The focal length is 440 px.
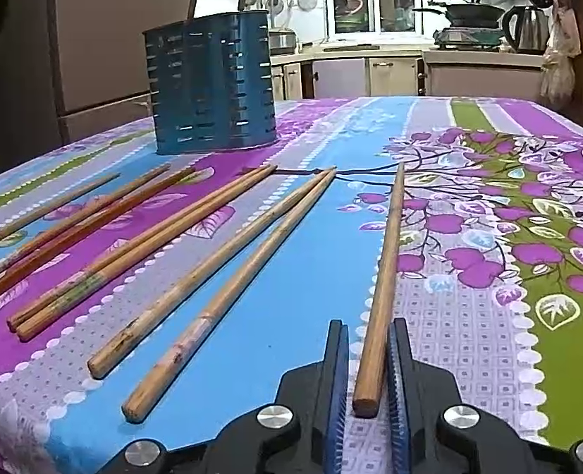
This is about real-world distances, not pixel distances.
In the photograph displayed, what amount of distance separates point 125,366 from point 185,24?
36.7 cm

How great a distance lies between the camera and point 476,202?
233 millimetres

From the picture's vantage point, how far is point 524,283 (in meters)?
0.15

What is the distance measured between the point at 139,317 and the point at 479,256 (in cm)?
14.4

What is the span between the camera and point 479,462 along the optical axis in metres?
0.06

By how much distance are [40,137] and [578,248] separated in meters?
1.11

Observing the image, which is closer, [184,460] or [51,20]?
[184,460]

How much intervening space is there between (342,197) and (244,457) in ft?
0.71

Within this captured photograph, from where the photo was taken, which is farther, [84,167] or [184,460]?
[84,167]

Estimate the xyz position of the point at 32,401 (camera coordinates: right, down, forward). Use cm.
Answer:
(-9.0, 5.5, 12.2)

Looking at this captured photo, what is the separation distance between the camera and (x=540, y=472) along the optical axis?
2.45 inches

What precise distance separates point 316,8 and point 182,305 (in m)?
3.56

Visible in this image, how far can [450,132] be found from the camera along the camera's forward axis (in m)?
0.39

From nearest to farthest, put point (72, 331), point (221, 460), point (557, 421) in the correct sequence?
point (221, 460), point (557, 421), point (72, 331)

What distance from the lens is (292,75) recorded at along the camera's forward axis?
2508 mm

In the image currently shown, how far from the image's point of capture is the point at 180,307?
0.17m

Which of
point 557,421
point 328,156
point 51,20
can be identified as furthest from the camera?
point 51,20

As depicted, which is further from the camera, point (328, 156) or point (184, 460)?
point (328, 156)

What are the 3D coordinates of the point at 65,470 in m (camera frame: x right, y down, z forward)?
(-0.071, 0.070, 0.105)

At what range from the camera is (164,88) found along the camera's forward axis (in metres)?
0.44

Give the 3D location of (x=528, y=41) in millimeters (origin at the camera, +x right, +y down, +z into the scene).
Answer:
(912, -776, 1405)

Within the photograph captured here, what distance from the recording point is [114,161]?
1.532 feet

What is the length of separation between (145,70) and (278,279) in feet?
3.61
